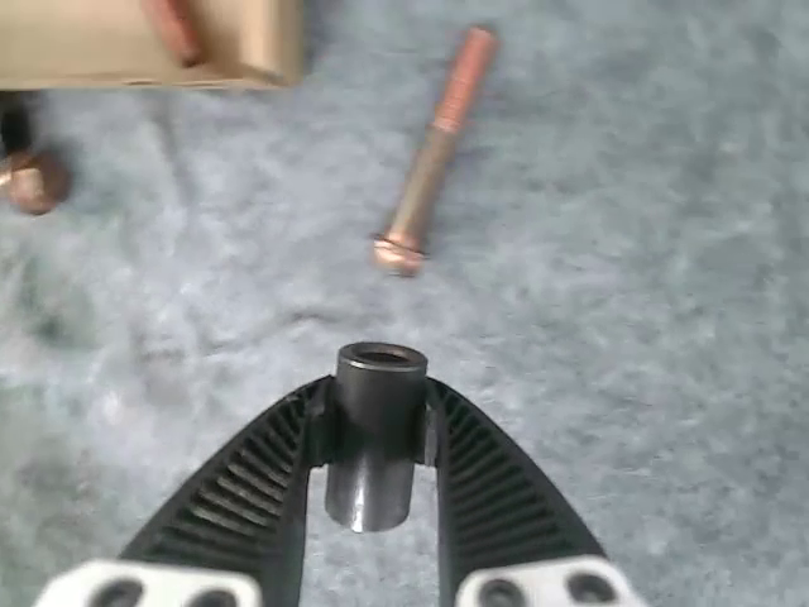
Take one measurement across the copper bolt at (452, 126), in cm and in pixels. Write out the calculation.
Physical size ≈ 7.7 cm
Endpoints: (391, 268), (494, 33)
Apparent size = sqrt((494 - 391)^2 + (268 - 33)^2) = 257 px
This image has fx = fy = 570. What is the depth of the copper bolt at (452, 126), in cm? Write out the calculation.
Depth = focal length * physical size / apparent size = 570 * 7.7 / 257 = 17.1 cm
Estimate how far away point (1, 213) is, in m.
0.197
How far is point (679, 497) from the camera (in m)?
0.195
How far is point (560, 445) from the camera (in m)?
0.195
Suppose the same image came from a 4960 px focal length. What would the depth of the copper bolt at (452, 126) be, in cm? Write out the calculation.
Depth = focal length * physical size / apparent size = 4960 * 7.7 / 257 = 148.6 cm
